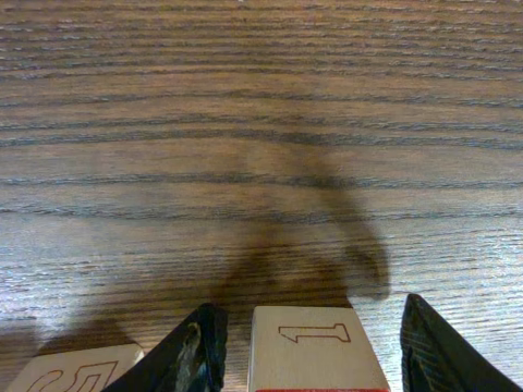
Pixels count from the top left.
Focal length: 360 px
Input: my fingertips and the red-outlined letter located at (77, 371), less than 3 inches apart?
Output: Yes
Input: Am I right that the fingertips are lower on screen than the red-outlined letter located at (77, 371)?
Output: No
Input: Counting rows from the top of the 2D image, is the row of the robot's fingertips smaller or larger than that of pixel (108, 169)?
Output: Larger
